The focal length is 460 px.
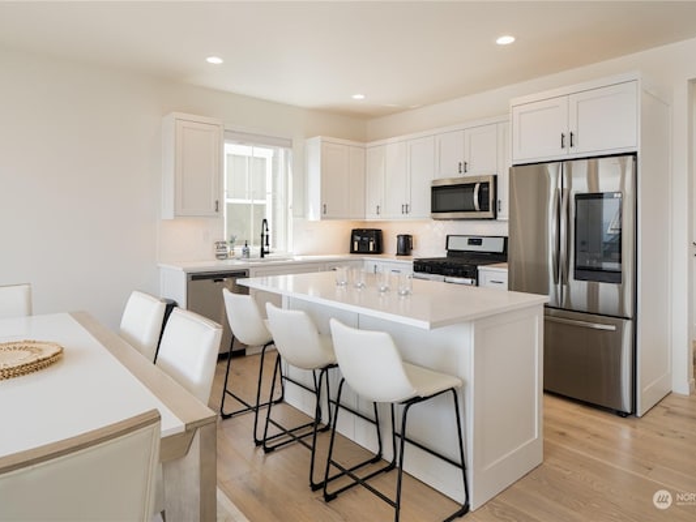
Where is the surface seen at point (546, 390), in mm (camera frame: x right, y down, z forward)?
(1504, 988, 3542)

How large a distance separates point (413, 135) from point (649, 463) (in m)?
3.67

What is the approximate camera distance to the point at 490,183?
4.40m

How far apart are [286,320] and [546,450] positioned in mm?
1642

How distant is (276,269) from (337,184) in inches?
55.3

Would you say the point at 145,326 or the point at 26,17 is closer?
the point at 145,326

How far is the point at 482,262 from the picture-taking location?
4.32 metres

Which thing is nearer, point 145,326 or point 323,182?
point 145,326

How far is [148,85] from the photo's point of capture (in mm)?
4190

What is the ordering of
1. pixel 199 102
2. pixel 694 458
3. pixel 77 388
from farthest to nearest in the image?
pixel 199 102 > pixel 694 458 > pixel 77 388

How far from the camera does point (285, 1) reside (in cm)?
281

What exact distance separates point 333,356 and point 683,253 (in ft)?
9.42

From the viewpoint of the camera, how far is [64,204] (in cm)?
377

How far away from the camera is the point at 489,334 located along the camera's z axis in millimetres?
2103

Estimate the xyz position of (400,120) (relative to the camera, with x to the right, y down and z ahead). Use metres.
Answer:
(0.64, -1.73, 5.67)

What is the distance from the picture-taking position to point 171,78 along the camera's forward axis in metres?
4.27

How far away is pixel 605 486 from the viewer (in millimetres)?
2270

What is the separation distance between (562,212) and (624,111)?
2.46 feet

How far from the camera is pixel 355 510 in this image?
2052 mm

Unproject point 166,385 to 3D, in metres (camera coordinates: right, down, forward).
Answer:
(-0.53, 0.37, 1.32)

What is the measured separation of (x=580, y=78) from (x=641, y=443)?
2971 millimetres

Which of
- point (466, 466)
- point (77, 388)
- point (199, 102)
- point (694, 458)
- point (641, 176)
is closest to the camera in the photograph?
point (77, 388)
